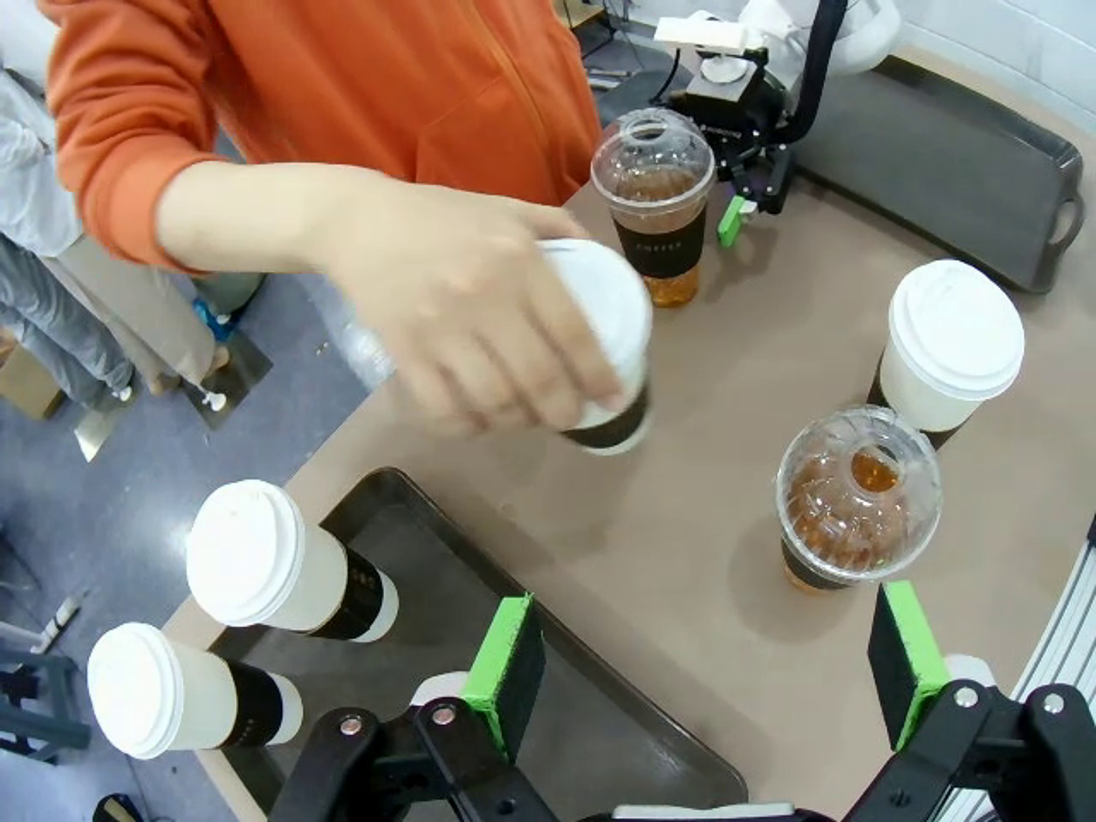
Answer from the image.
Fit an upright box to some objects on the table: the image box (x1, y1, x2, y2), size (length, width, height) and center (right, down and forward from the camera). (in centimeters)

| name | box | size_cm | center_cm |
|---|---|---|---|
| clear plastic cup | [591, 108, 716, 307] | [8.6, 6.5, 16.7] | [9.0, -15.3, 48.1] |

